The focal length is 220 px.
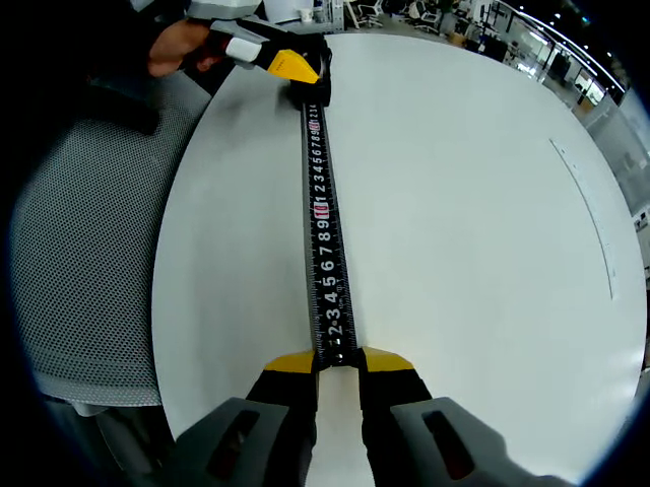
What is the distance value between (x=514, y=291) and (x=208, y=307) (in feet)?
0.797

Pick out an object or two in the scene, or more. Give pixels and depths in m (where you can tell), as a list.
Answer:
- case [317, 90]: 0.184 m
- numbered blade [323, 233]: 0.139 m
- grey mesh chair seat [92, 224]

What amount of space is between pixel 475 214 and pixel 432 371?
0.129 meters

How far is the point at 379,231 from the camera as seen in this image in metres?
0.152

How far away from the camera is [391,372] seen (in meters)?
0.078

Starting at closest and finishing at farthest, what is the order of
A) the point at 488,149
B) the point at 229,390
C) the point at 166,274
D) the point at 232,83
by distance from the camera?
the point at 229,390, the point at 166,274, the point at 488,149, the point at 232,83

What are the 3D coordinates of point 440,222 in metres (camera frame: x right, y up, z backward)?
(0.083, 0.020, -0.151)

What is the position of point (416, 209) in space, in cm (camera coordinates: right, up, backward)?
(6.5, 3.1, -15.6)

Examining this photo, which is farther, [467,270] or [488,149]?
[488,149]

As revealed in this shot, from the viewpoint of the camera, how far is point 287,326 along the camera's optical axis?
133 millimetres

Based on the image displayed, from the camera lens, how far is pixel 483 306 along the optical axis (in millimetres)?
127

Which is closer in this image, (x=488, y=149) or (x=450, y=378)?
(x=450, y=378)

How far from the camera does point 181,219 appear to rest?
169 millimetres

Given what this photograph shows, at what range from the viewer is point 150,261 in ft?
0.568

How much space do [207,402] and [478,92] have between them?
20.80 inches

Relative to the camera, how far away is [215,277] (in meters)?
0.148

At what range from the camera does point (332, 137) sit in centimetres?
18.7

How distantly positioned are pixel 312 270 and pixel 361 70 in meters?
0.312
